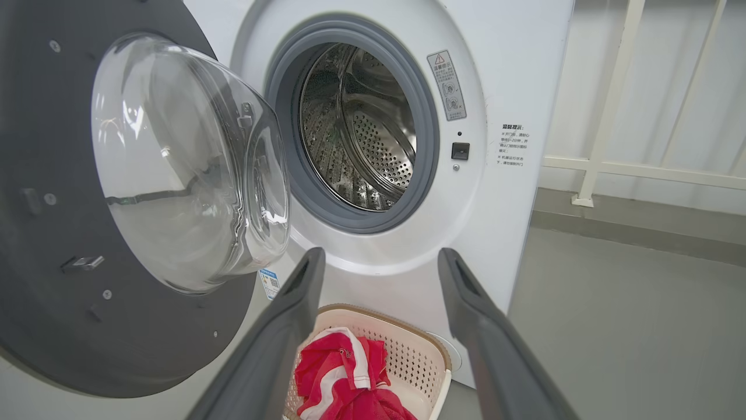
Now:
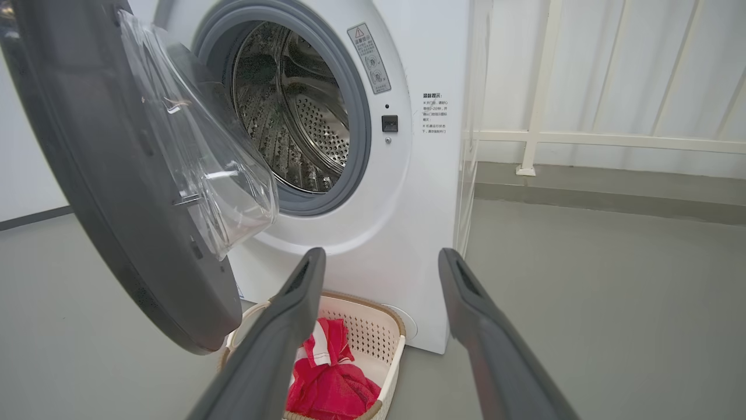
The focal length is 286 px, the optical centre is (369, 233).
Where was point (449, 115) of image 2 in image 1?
[528, 148]
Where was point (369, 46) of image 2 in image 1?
[448, 73]
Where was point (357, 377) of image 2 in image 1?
[394, 405]
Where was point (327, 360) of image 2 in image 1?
[367, 384]
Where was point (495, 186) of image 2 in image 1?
[548, 215]
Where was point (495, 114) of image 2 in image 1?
[552, 139]
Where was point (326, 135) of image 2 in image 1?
[379, 152]
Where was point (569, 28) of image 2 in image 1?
[641, 56]
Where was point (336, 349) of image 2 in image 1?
[375, 373]
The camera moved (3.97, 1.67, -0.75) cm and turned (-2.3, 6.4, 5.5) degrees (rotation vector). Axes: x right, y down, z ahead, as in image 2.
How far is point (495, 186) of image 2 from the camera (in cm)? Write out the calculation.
Same point in image 1: (548, 215)
Lens distortion: small
Corrected for the turn = (548, 215) rotated by (2.3, -6.4, -5.5) degrees = (504, 190)
Shift in x = 504 - 495 = 9 px, too small to triangulate
Depth ≈ 119.7 cm
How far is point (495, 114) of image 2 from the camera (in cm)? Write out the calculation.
Same point in image 1: (552, 139)
Lens distortion: small
Corrected for the turn = (552, 139) rotated by (2.3, -6.4, -5.5) degrees = (502, 117)
Shift in x = 502 - 495 = 7 px, too small to triangulate
Depth ≈ 127.8 cm
